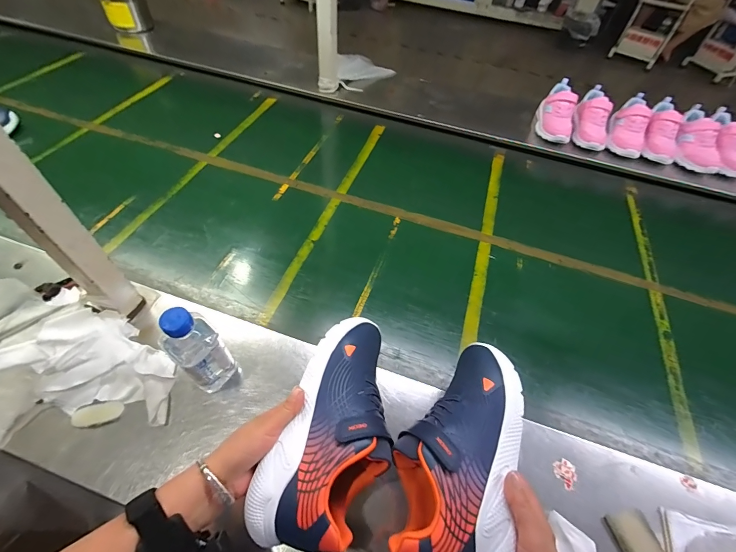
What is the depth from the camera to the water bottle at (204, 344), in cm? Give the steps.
Edge pixels: (163, 311), (230, 381)
True span across the line of sight ≈ 12.7 cm
Apparent span = √((230 − 163)² + (381 − 311)²) = 97 px
Focal length ≈ 340 px
Depth = focal length × true span / apparent span = 340 × 12.7 / 97 = 44.5 cm
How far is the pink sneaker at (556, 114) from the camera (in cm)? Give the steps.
Edge pixels: (564, 77), (551, 142)
True span across the line of sight ≈ 19.0 cm
Apparent span = √((564 − 551)² + (142 − 77)²) = 66 px
Depth = focal length × true span / apparent span = 340 × 19.0 / 66 = 97.9 cm
